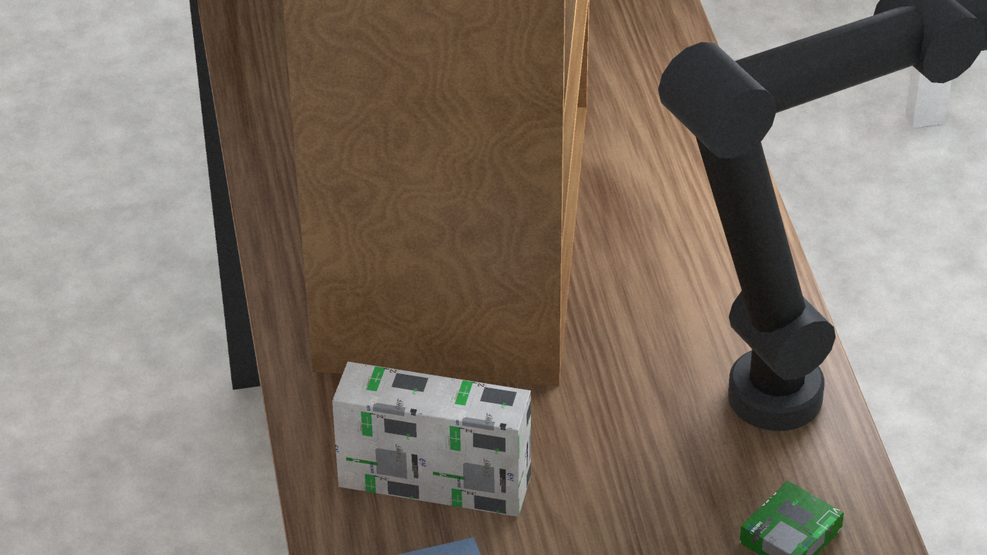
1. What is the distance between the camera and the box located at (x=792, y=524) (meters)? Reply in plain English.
The box located at (x=792, y=524) is at a depth of 2.60 meters.
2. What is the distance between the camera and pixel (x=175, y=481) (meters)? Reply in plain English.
Pixel (x=175, y=481) is at a depth of 3.71 meters.
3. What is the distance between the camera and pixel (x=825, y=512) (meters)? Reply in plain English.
Pixel (x=825, y=512) is at a depth of 2.61 meters.
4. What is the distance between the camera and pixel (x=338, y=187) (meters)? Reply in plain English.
Pixel (x=338, y=187) is at a depth of 2.62 meters.
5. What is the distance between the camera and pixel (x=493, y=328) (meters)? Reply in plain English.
Pixel (x=493, y=328) is at a depth of 2.74 meters.
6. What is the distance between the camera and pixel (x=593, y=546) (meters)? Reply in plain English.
Pixel (x=593, y=546) is at a depth of 2.61 meters.
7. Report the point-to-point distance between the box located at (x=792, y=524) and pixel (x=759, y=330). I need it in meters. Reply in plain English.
The direct distance between the box located at (x=792, y=524) and pixel (x=759, y=330) works out to 0.21 meters.
